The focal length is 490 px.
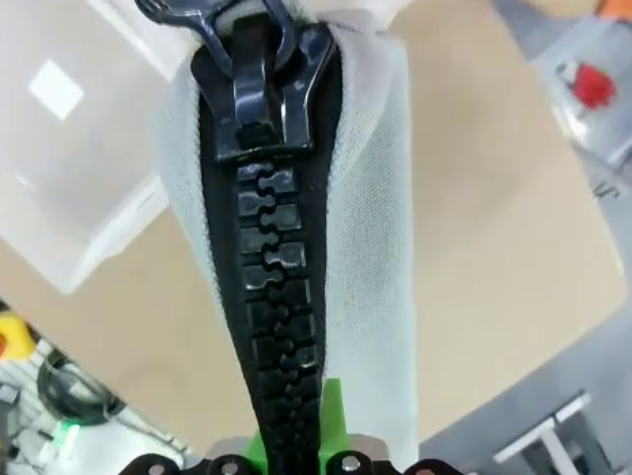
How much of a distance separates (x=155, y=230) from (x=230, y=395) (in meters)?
0.229

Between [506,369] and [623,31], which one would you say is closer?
[506,369]

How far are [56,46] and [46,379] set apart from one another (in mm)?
518

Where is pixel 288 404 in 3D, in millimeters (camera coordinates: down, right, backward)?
(36, -6, -102)

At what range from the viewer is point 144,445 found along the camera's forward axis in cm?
73.3

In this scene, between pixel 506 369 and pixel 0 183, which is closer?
pixel 0 183

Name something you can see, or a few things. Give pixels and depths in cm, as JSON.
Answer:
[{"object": "black zipper", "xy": [268, 263], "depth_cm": 9.2}]

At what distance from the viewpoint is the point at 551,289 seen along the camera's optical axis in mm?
549

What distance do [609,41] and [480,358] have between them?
1.263 metres

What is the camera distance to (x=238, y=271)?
0.093 metres

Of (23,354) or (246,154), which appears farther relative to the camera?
(23,354)

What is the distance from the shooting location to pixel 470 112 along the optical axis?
1.487ft

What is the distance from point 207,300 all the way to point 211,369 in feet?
0.317

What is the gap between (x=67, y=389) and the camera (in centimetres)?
67.7

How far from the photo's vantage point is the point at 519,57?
1.418 ft

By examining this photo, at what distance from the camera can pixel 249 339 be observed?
97 mm

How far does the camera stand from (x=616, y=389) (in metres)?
1.603

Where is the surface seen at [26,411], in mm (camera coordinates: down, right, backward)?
(288, -491, -698)
